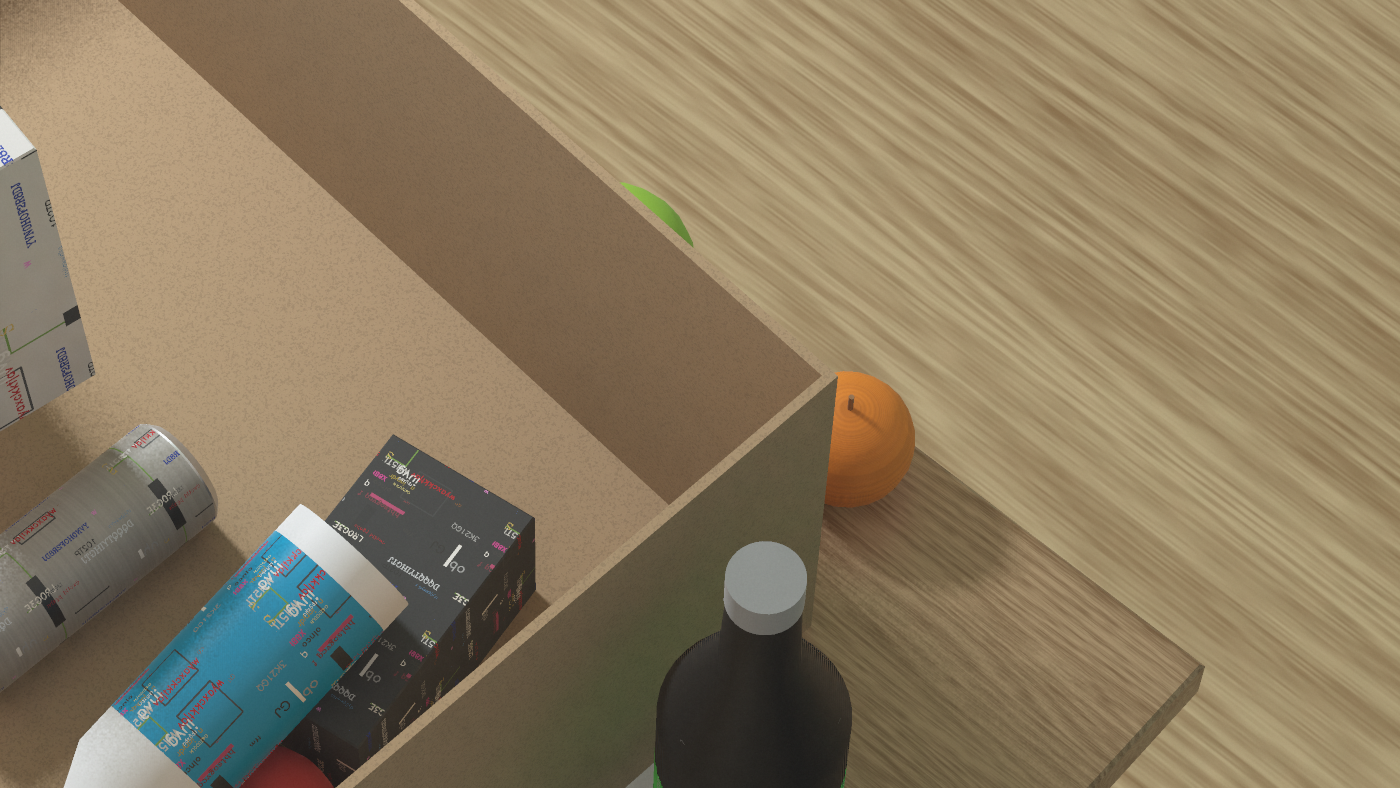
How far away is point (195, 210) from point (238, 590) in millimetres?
291

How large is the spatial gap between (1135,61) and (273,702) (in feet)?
5.083

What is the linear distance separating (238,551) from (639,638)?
0.245m

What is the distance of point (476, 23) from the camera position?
3.214 metres

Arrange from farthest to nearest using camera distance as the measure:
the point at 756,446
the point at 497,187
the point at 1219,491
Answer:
1. the point at 1219,491
2. the point at 497,187
3. the point at 756,446

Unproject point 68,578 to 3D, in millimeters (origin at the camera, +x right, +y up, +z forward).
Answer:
(-269, -79, 1887)

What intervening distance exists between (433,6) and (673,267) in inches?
57.36

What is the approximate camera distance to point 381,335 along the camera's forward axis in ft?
6.578

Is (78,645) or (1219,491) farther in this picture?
(1219,491)

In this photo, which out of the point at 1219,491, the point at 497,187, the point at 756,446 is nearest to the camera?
the point at 756,446

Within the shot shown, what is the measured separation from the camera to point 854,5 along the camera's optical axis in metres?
3.231

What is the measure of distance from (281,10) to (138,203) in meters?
0.145

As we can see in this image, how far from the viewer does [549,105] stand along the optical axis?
125.22 inches

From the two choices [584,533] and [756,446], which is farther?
[584,533]

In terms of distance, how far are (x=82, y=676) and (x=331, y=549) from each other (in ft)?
0.591

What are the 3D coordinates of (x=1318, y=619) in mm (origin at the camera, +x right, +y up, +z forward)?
(418, -153, 2992)

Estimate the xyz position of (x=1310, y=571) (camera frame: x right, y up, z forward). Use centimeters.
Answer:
(41.5, -12.1, 301.0)

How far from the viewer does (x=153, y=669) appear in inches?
70.76

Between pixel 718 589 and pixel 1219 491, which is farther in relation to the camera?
pixel 1219 491

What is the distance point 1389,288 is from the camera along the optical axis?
312.3cm

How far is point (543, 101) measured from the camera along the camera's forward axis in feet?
10.440

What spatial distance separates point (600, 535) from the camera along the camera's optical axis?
6.421 feet

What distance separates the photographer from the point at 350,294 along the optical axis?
79.34 inches
